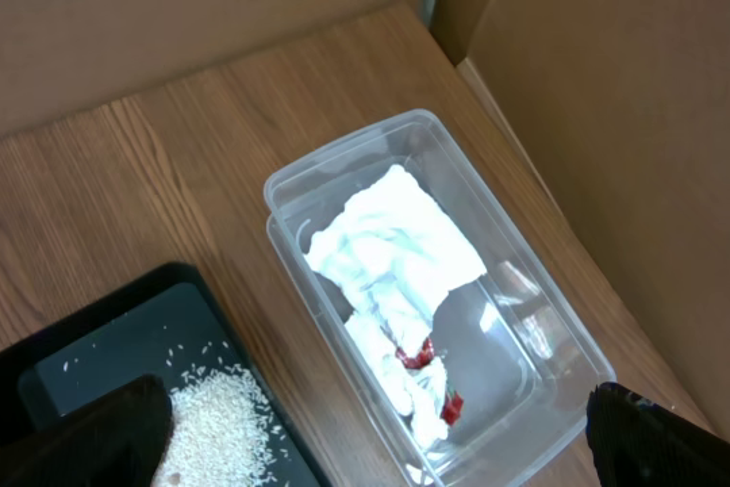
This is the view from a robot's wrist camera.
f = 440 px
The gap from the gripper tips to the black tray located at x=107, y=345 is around 39.4 cm.
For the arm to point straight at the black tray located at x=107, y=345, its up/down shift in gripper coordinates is 18.3 cm down.
